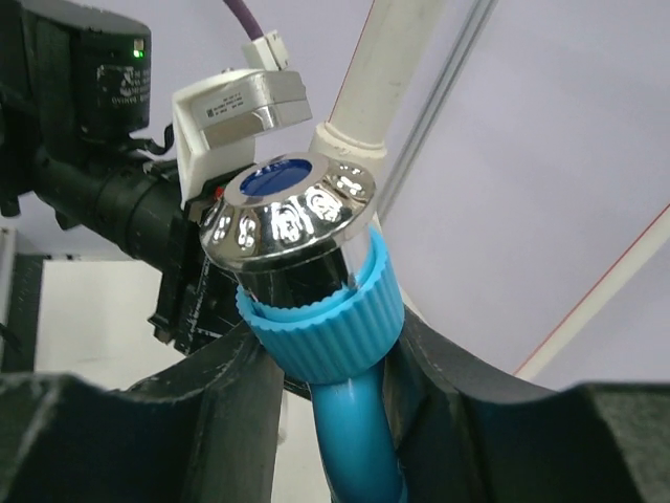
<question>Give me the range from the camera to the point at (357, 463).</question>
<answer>approx. 9.4 cm</answer>
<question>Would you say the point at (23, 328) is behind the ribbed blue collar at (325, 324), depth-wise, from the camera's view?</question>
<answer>yes</answer>
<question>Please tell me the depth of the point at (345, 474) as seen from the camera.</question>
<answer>approx. 9.5 cm</answer>
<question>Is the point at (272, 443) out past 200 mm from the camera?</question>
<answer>no</answer>
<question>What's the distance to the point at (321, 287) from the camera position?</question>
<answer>approx. 8.6 cm</answer>
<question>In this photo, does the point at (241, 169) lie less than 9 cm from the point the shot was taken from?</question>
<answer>no</answer>
